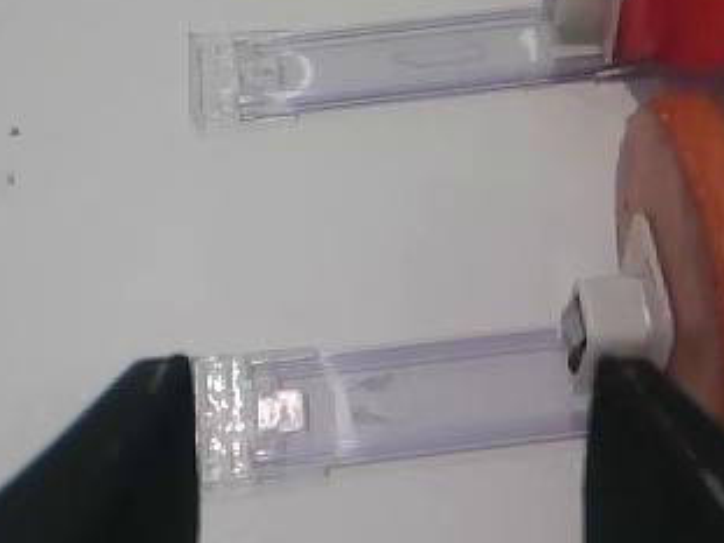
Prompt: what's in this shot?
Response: Two long clear plastic pieces lie on a white surface, with a white blocky part and red and orange items at the right and dark gripper fingers at the bottom.

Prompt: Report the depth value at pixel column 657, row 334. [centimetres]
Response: That's 28.7 cm.

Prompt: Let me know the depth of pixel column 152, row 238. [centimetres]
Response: About 37.0 cm.

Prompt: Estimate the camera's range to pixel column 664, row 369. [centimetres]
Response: Its depth is about 28.8 cm.

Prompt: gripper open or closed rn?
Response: Open, fingers spread apart

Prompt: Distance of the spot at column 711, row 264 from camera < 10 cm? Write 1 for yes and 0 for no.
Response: 0

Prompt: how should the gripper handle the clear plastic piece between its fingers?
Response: Grip it gently by its ends and keep it level so the thin plastic doesn't crack or slip.

